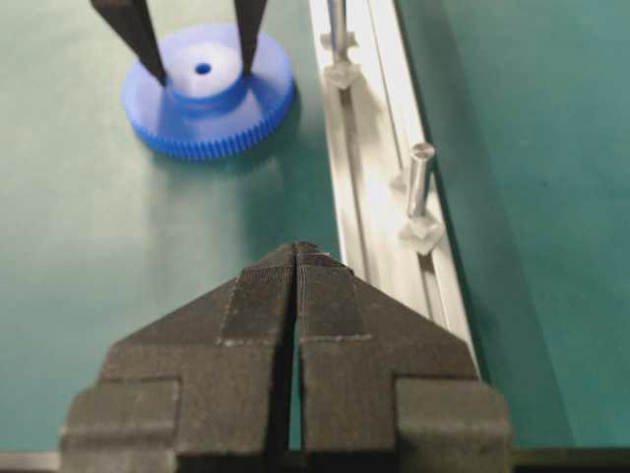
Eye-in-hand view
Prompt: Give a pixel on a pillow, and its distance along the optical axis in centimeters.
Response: Not in frame.

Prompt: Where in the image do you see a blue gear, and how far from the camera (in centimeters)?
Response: (209, 94), 40 centimetres

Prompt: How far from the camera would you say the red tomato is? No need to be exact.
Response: Not in view.

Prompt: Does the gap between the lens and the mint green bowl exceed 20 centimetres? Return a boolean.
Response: No mint green bowl visible.

